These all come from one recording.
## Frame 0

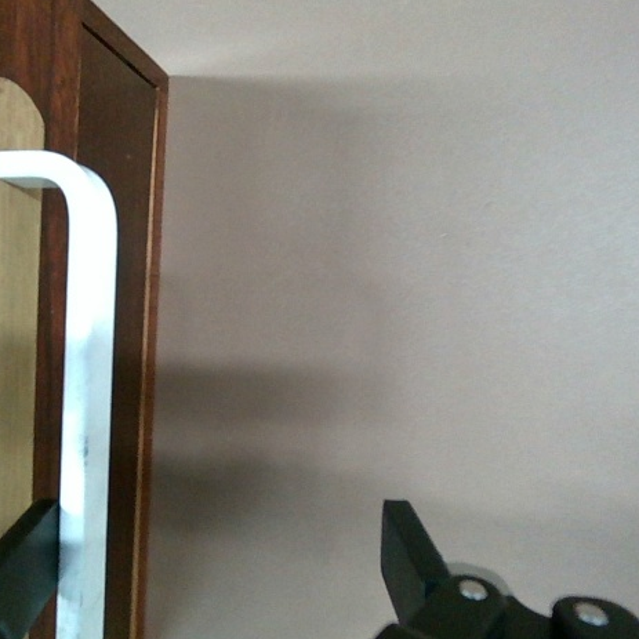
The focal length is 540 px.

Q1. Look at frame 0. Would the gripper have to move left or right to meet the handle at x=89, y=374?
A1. left

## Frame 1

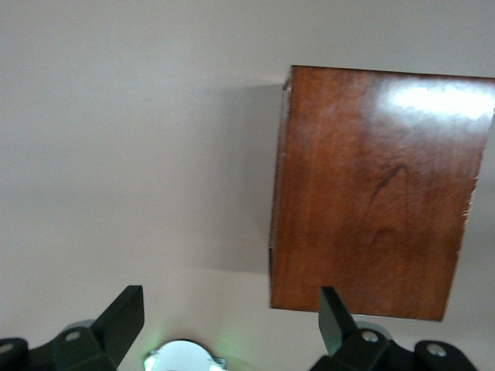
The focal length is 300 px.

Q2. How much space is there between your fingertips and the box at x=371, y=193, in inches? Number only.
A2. 11.8

